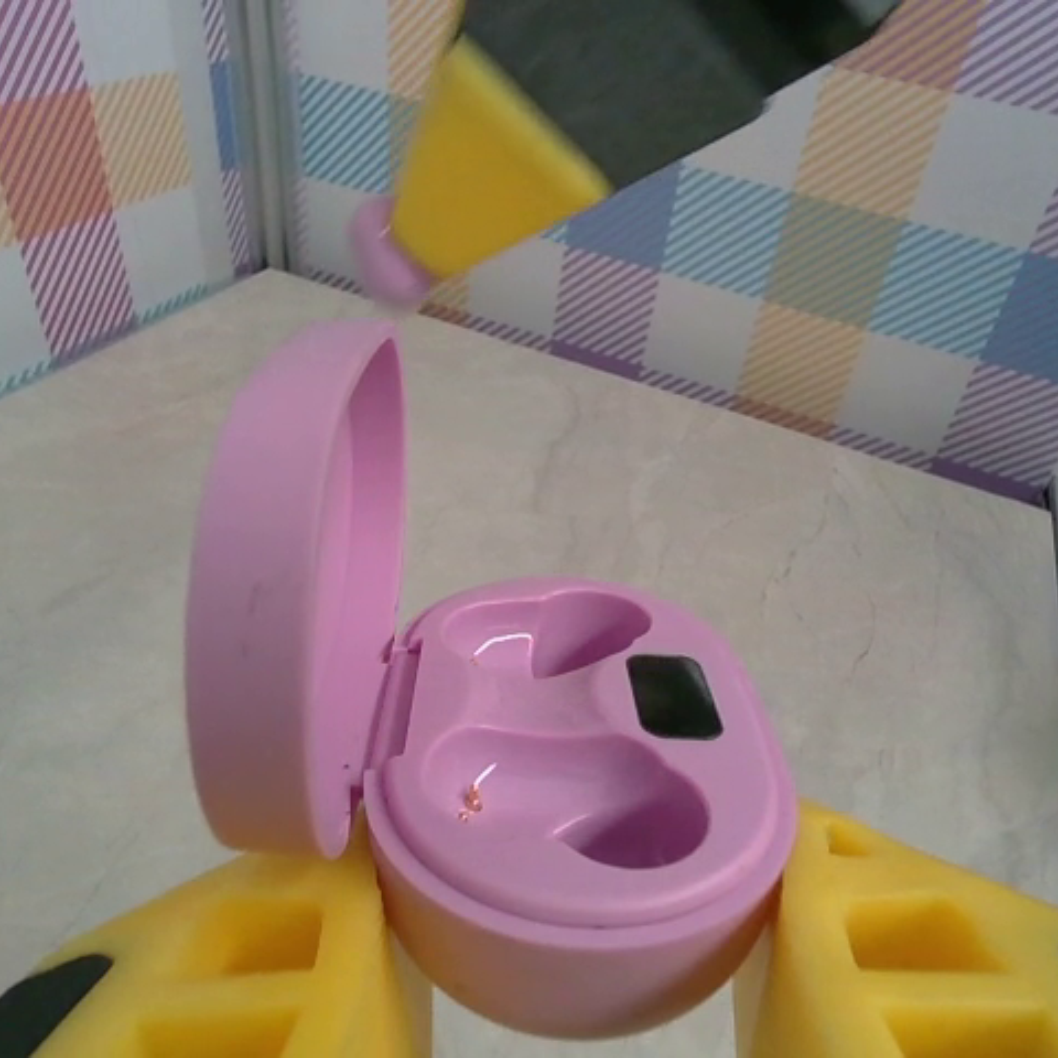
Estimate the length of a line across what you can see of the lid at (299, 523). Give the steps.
True size ≈ 4.2 cm
Edge pixels: (268, 850), (319, 324)
Size in the image = √((319 − 268)² + (850 − 324)²) = 528 px
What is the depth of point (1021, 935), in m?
0.062
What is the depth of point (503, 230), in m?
0.156
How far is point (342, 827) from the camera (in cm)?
7.1
